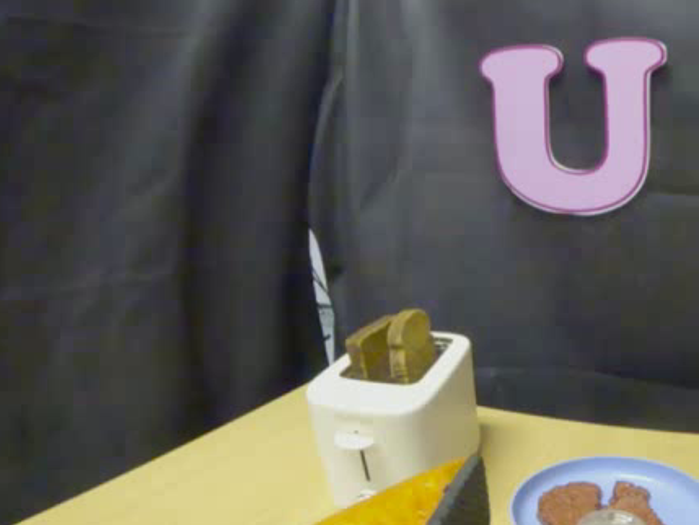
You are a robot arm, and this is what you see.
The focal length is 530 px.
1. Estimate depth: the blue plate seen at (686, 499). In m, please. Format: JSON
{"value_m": 0.399}
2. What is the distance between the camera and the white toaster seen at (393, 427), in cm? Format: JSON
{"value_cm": 45.1}
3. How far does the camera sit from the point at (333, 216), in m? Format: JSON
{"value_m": 1.081}
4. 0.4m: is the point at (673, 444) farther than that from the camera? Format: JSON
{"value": true}
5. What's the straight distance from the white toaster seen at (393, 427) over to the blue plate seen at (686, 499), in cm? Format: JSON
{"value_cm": 29.8}
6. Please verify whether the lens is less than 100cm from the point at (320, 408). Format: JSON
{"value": true}
